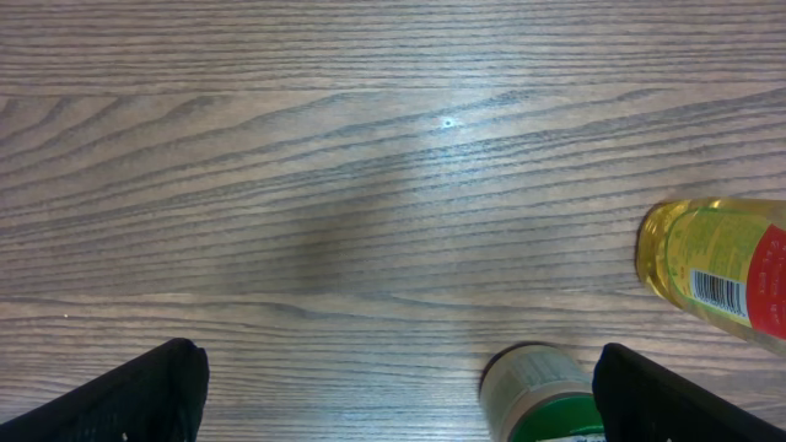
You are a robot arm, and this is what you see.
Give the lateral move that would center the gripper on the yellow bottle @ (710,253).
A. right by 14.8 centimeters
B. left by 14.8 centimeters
A
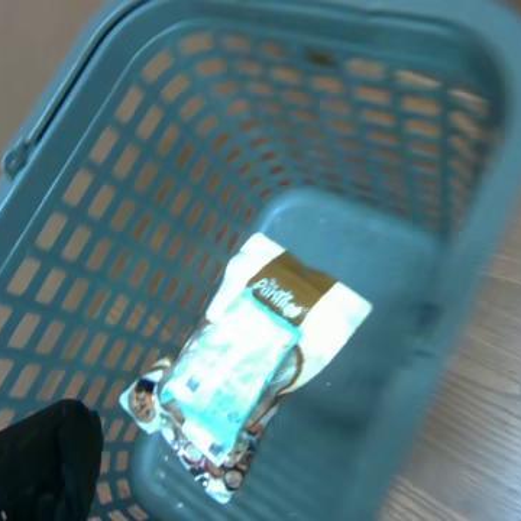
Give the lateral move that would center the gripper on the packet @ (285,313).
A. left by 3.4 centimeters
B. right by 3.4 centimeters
A
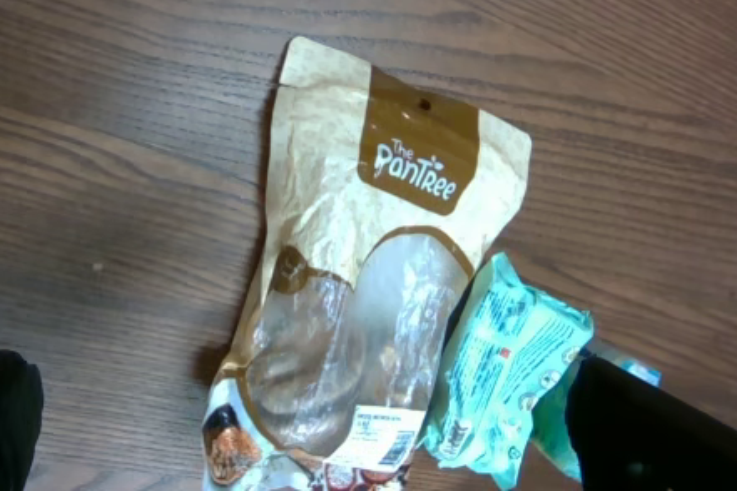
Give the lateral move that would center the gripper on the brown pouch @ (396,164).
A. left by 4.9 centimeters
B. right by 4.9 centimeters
B
